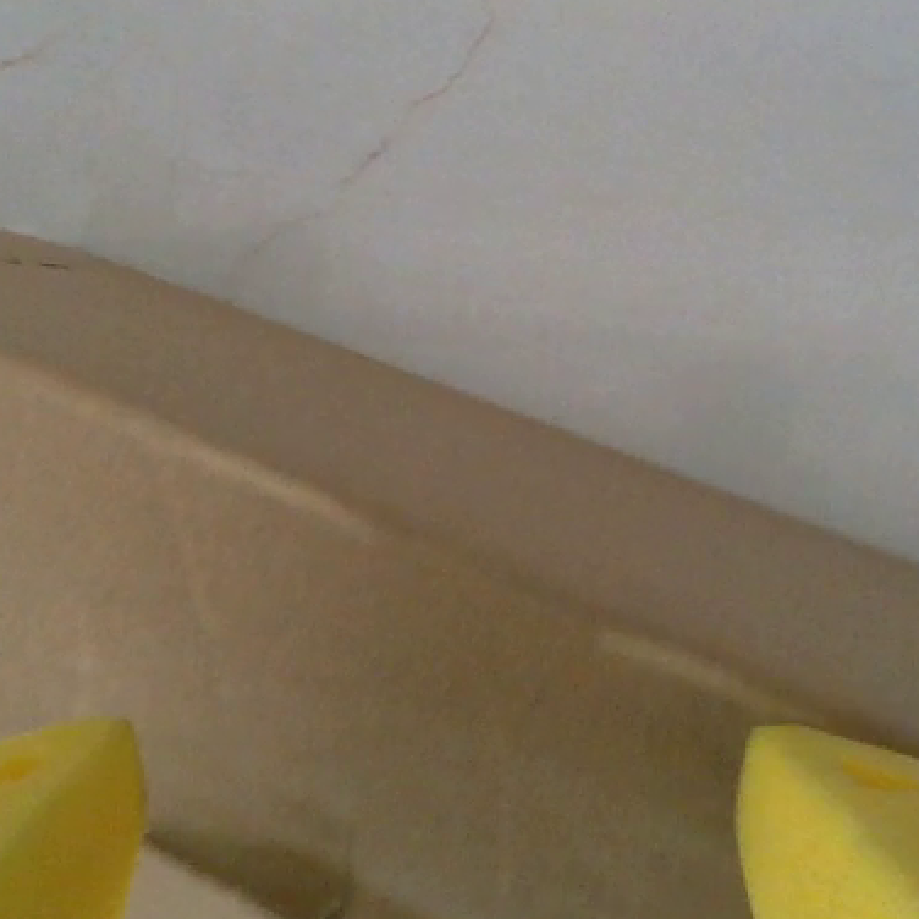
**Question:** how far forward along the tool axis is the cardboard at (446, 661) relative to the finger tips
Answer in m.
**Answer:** It's 0.011 meters.

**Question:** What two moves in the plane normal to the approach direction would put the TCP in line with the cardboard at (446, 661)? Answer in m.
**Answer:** Approximately 0.000 meters to the right and 0.004 meters up.

